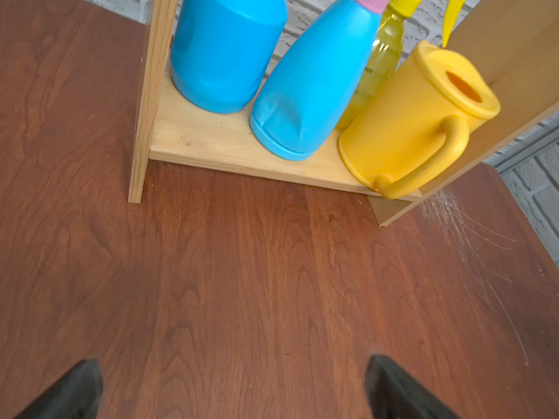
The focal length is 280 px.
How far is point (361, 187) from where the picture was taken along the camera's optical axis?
34.7 cm

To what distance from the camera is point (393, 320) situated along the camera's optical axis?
37.6 cm

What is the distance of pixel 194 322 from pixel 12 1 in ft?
1.502

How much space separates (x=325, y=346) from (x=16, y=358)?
0.270 m

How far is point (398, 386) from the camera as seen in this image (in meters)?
0.087

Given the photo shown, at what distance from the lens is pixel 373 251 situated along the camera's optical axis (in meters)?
0.420

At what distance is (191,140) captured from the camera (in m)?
0.254

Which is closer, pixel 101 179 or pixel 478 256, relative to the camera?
pixel 101 179

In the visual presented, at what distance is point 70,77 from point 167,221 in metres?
0.217

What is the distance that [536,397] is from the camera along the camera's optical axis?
42.8 centimetres

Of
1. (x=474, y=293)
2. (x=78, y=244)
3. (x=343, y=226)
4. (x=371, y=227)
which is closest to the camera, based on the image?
(x=78, y=244)

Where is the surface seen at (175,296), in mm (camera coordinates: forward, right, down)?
(255, -98, 77)

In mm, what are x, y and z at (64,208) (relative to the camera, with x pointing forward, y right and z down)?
(241, -203, -1)

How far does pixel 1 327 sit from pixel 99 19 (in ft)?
1.346

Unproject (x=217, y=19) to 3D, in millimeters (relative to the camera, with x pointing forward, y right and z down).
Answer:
(219, -50, -141)

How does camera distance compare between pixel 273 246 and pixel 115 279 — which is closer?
pixel 115 279

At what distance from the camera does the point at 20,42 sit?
30.3 centimetres

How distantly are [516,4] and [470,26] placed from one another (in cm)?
4.2

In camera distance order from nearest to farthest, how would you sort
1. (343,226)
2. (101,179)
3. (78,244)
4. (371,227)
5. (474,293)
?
(78,244)
(101,179)
(343,226)
(371,227)
(474,293)

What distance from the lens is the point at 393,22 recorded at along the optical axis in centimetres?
30.7

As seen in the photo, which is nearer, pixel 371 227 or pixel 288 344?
pixel 288 344

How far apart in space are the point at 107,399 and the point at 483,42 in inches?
19.50

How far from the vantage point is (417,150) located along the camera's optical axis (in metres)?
0.306
